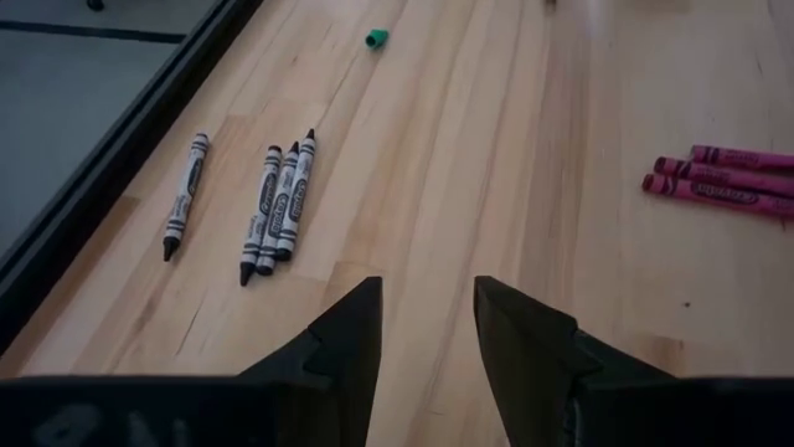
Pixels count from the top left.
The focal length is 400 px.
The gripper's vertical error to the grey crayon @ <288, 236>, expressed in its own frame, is 2.2 centimeters down.
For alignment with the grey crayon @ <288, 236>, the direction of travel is left.
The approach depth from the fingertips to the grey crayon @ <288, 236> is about 10.3 centimeters.
